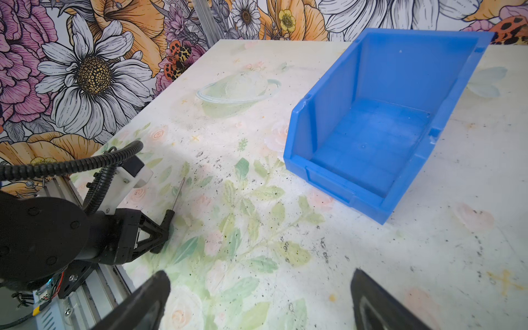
### How long is a straight line from the fingertips to the screwdriver, in cm? Use a full sentence.
The distance from the fingertips to the screwdriver is 30.8 cm.

### If you want to line up with the blue bin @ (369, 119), is it a left or a right move? Use a full sentence.
For alignment with the blue bin, the direction of travel is right.

### depth from camera for the blue bin
Use cm. Use a full sentence.
The blue bin has a depth from the camera of 34.1 cm.

### How much up-down offset separates the blue bin from the TCP's approach line in the tool frame, in cm? Use a full sentence.
The TCP, moving up or down in the tool frame to center on the blue bin, needs to go 1.7 cm up.

